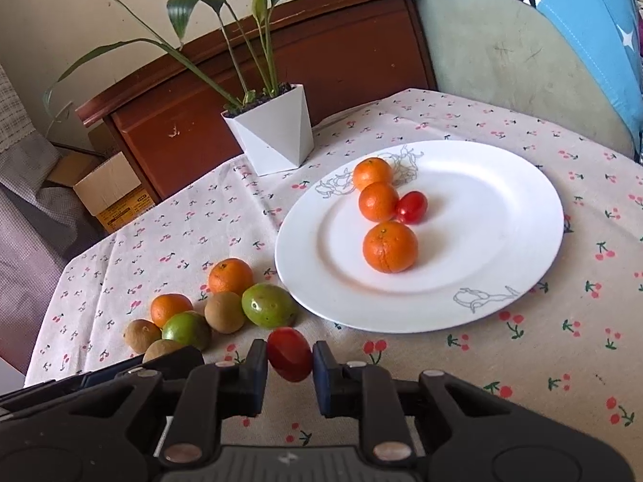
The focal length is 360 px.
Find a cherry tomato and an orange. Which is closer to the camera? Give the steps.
Cherry tomato: pixel (287, 349), depth ≈ 13.7 cm
Orange: pixel (391, 246), depth ≈ 19.5 cm
Compare the depths: 13.7 < 19.5
Answer: cherry tomato
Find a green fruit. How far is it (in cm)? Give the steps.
Pixel: (269, 306)
Endpoints: (241, 301), (298, 311)
Span in the image = sqrt((298 - 241)^2 + (311 - 301)^2) = 58 px
True span ≈ 3.5 cm
Depth = focal length * true span / span in the image = 360 * 3.5 / 58 = 21.7 cm
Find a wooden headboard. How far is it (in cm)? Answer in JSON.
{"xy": [354, 43], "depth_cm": 40.5}
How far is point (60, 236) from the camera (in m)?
0.523
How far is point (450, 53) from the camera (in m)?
0.398
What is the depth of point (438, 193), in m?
0.248
